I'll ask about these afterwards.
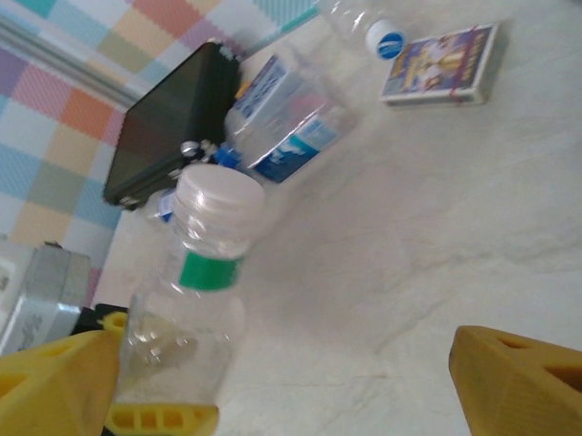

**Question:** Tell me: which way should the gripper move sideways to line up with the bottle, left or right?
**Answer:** left

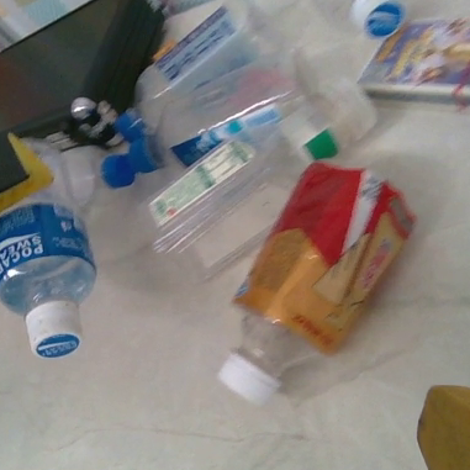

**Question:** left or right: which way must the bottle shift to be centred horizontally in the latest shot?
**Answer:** right

